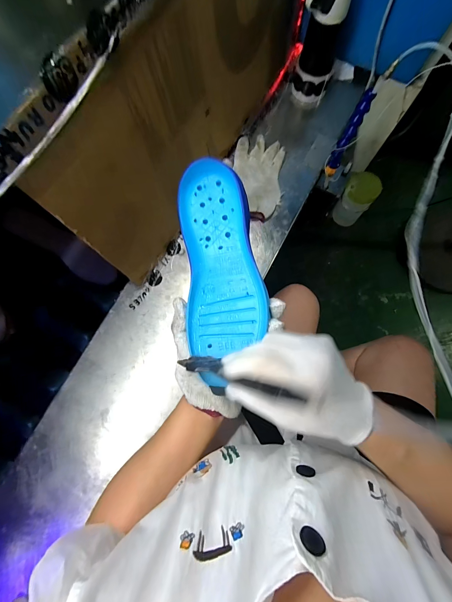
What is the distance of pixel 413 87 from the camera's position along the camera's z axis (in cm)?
62.5

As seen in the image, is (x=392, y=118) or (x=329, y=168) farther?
(x=392, y=118)

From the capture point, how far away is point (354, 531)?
0.213m

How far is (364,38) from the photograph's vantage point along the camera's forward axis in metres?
0.580

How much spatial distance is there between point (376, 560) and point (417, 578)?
2.4cm

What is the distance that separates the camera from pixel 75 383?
0.534 m

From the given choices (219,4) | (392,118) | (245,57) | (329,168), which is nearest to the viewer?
(219,4)

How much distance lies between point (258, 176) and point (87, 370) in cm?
53.8

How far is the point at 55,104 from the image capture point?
0.790 ft

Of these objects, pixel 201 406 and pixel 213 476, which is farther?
pixel 201 406

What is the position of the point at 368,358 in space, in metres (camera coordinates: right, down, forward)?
(0.326, 0.132, 0.617)

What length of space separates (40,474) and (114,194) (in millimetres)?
525

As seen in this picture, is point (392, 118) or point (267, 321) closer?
point (267, 321)

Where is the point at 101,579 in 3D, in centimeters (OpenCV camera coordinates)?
(-7.9, 17.7, 17.2)

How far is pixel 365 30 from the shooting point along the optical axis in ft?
1.858

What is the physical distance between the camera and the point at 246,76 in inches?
20.97

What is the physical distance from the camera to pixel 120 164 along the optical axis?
353 millimetres

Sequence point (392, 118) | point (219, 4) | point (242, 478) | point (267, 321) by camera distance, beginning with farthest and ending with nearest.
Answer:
point (392, 118)
point (219, 4)
point (267, 321)
point (242, 478)

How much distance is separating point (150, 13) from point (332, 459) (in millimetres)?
505

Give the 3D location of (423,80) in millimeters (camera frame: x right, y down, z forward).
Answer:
(444, -497, 607)

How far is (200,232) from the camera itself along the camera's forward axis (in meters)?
0.321

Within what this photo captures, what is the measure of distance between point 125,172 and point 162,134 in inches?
3.17

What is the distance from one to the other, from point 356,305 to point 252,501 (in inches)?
48.23
